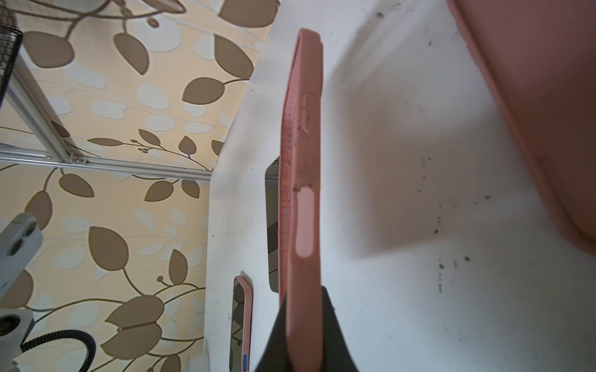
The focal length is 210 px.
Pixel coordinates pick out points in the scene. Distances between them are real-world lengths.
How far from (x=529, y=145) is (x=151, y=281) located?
2.954 ft

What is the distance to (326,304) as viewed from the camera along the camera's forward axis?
80mm

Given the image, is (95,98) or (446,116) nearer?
(446,116)

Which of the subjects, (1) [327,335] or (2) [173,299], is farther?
(2) [173,299]

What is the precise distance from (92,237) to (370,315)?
872mm

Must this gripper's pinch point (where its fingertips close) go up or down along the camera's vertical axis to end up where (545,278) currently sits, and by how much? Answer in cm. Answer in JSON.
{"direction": "up", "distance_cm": 1.8}

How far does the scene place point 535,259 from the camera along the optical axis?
76mm

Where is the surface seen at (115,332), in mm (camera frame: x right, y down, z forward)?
(-547, 407, 600)

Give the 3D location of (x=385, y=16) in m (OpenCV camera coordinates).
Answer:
(0.057, -0.111, 0.150)

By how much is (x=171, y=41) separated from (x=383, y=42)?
0.43 meters

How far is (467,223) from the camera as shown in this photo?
0.310ft

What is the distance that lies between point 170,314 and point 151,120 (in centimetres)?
57.2

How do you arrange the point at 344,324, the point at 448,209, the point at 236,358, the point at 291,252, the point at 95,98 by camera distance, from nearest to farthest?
1. the point at 291,252
2. the point at 448,209
3. the point at 344,324
4. the point at 236,358
5. the point at 95,98

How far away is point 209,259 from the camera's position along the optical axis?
2.175ft

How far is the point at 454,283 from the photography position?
0.10 meters

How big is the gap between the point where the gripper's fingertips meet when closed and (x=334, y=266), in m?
0.08

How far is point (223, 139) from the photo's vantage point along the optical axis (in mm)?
687

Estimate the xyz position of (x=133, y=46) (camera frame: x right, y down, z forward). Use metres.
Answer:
(-0.330, -0.241, 0.398)

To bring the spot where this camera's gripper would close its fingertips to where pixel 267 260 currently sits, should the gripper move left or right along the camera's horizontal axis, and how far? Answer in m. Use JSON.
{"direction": "left", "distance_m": 0.050}

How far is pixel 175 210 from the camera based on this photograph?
2.593 feet

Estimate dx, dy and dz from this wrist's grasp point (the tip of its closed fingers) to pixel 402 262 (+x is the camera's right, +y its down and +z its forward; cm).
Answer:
(5.7, -0.6, 2.7)

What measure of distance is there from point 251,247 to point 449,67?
32.7cm

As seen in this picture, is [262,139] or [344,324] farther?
[262,139]

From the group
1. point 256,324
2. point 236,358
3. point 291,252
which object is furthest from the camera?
point 236,358

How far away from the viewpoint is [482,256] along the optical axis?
89 millimetres

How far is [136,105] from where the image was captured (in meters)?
0.52

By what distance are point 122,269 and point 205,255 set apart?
0.779 feet
